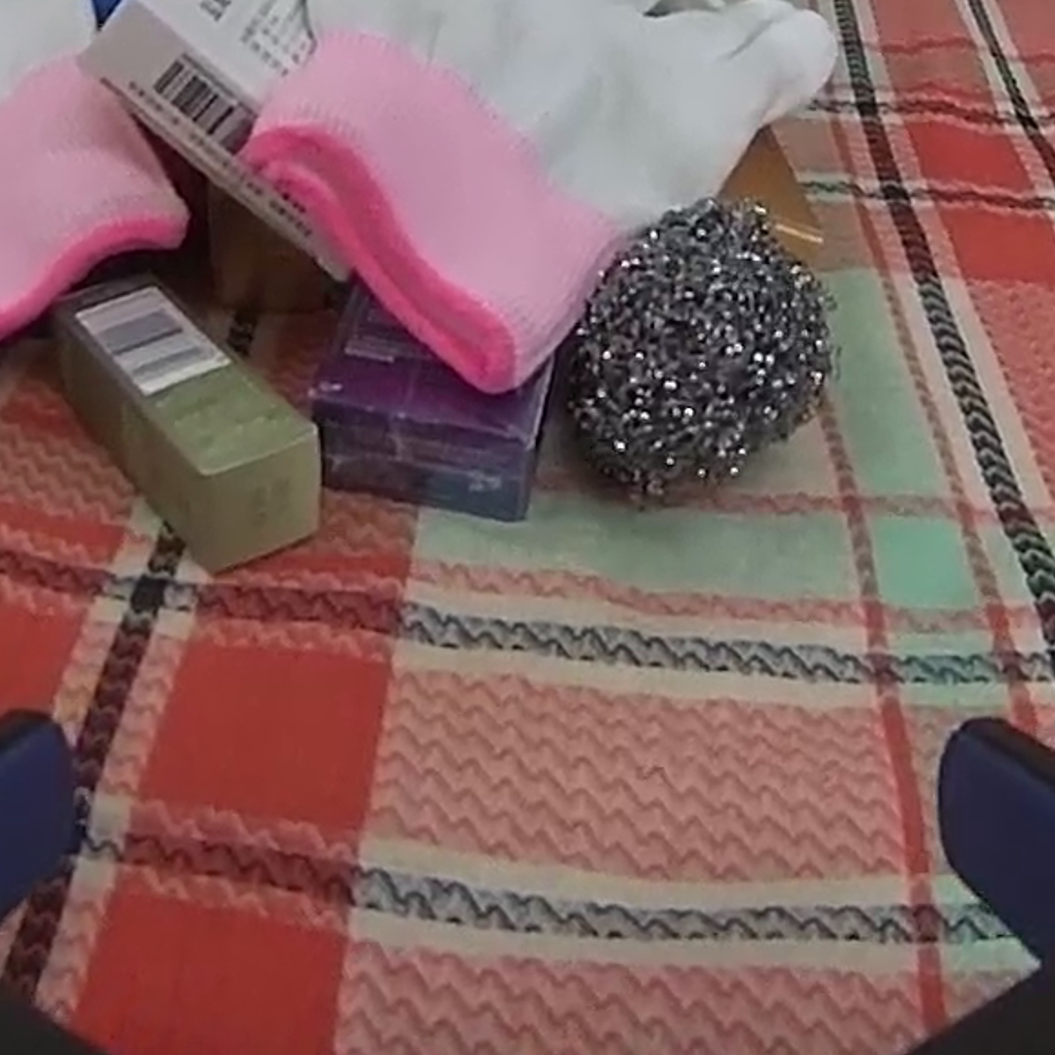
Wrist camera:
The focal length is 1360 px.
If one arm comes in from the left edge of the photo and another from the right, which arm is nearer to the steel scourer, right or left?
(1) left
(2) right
2

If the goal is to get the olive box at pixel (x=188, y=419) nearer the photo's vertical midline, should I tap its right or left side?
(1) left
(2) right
1

